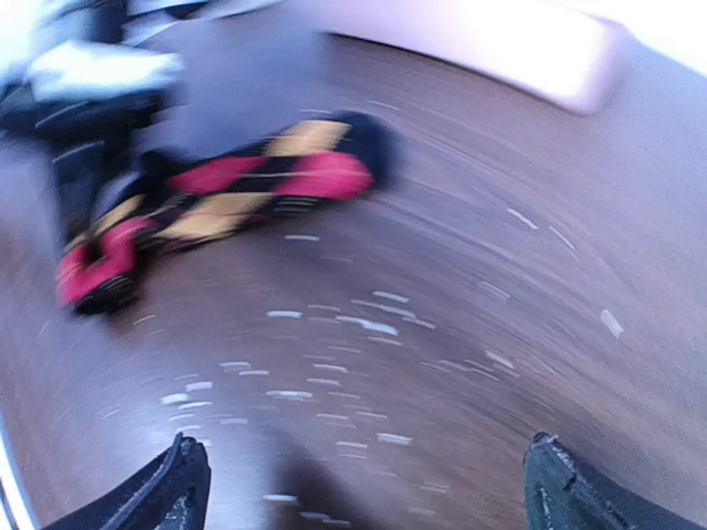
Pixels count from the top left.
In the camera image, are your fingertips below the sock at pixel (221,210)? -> Yes.
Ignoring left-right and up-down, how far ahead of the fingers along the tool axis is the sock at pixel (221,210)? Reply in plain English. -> About 12.2 centimetres along the axis.
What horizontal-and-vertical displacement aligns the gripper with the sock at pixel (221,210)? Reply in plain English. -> You'd go 7.5 centimetres to the left and 3.6 centimetres up.
